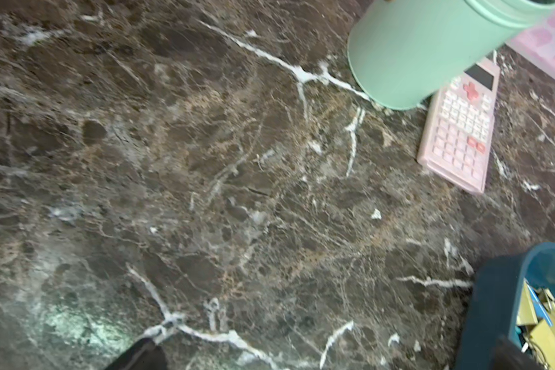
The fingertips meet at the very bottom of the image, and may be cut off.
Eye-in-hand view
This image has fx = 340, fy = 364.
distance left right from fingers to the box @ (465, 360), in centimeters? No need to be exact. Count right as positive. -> +12
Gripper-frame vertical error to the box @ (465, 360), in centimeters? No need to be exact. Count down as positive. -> +18
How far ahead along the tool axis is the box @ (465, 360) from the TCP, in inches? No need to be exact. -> 5
